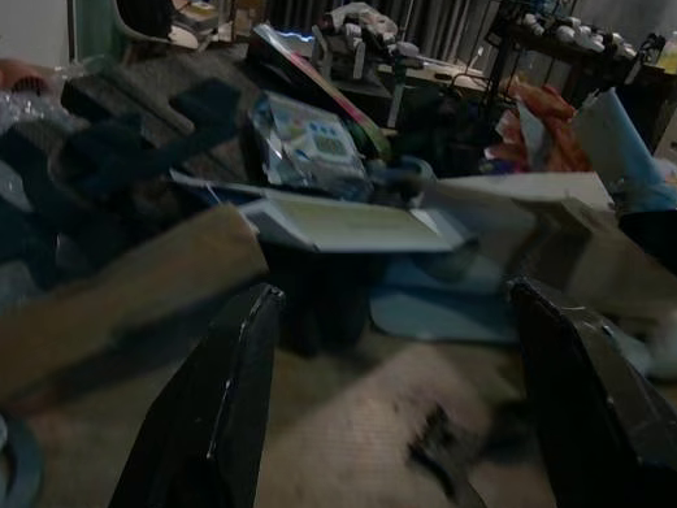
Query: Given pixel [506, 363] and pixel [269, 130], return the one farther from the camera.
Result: Pixel [269, 130]
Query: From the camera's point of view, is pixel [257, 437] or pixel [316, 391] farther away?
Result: Pixel [316, 391]
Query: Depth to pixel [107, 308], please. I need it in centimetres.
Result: 20.9 cm
